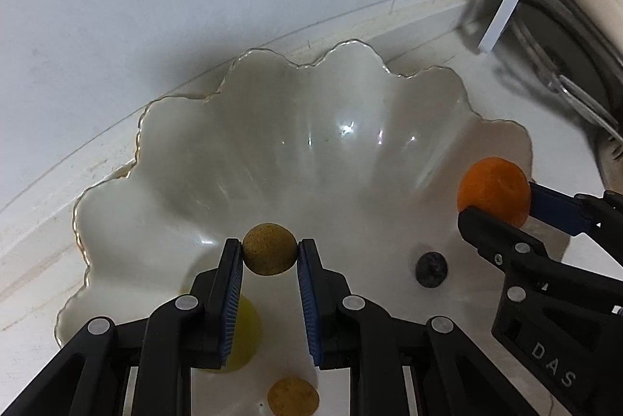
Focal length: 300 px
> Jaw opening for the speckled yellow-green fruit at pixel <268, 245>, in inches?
Something like 0.9 inches.
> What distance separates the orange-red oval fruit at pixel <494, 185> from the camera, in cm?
11.3 centimetres from the camera.
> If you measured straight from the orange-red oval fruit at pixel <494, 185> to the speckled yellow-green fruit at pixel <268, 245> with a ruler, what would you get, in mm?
They're about 112 millimetres apart.
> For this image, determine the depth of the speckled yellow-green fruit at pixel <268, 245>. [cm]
I'd say 11.4 centimetres.
